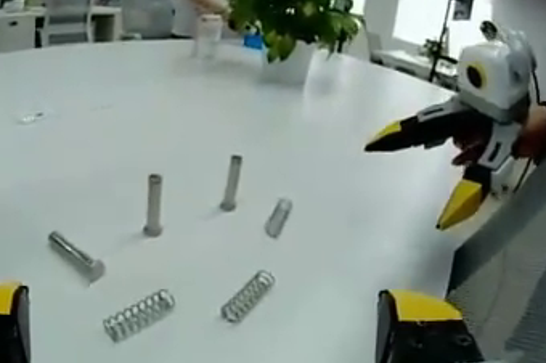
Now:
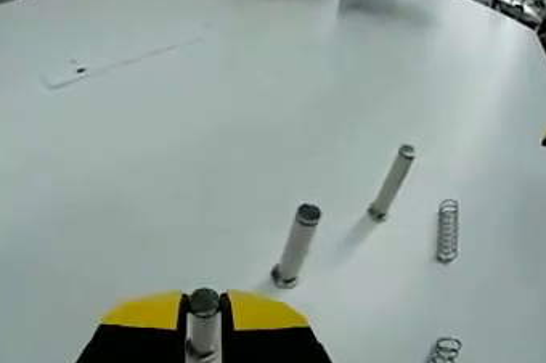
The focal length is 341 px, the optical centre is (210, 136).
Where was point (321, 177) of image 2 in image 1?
[192, 185]
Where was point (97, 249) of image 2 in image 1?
[39, 210]
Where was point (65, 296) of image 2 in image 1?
[16, 230]
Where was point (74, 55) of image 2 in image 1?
[29, 105]
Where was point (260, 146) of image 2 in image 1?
[155, 167]
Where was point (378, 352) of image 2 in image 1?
[208, 276]
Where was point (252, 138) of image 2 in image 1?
[150, 162]
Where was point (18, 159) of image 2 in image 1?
out of view
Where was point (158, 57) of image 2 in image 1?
[96, 111]
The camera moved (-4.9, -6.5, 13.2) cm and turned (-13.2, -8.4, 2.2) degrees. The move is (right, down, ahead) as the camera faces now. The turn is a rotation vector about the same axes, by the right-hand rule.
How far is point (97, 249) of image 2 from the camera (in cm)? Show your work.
In image 1: (39, 210)
Lens distortion: too large to triangulate
Depth by eye: about 19.4 cm
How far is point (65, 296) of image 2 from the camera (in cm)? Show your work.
In image 1: (16, 230)
Lens distortion: too large to triangulate
Depth by eye: about 16.5 cm
